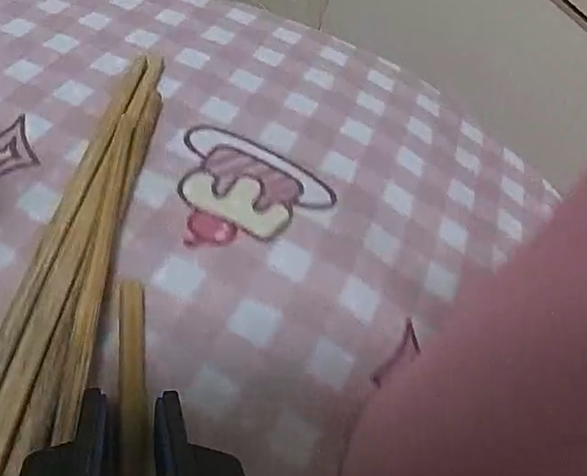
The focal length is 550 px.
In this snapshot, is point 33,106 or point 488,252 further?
point 488,252

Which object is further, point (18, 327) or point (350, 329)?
point (350, 329)

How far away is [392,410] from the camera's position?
0.118 m

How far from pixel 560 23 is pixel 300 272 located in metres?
0.282

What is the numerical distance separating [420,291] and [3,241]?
12.7 centimetres

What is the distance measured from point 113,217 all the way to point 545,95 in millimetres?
313

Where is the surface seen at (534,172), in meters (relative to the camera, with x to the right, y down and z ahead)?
(0.116, -0.031, 0.242)

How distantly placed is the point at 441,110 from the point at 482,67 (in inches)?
6.57

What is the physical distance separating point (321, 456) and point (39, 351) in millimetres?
75

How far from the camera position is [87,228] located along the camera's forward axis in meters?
0.145

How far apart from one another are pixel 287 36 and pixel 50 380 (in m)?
0.188

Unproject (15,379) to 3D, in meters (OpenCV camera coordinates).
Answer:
(-0.064, 0.033, 0.113)

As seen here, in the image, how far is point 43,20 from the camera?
0.672 feet

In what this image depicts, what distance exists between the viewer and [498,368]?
0.273ft

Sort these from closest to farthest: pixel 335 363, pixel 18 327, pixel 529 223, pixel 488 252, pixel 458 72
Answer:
pixel 18 327 < pixel 335 363 < pixel 488 252 < pixel 529 223 < pixel 458 72

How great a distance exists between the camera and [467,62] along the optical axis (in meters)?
0.388

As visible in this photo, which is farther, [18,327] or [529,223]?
[529,223]

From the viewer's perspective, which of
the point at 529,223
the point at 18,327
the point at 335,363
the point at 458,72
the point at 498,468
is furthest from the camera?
the point at 458,72

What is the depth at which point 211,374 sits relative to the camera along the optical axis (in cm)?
13.3

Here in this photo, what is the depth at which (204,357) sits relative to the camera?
135 millimetres

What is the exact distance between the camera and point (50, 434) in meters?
0.108

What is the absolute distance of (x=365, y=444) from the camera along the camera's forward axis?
0.405 feet

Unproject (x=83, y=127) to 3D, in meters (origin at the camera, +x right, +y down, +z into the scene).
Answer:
(-0.068, -0.038, 0.171)
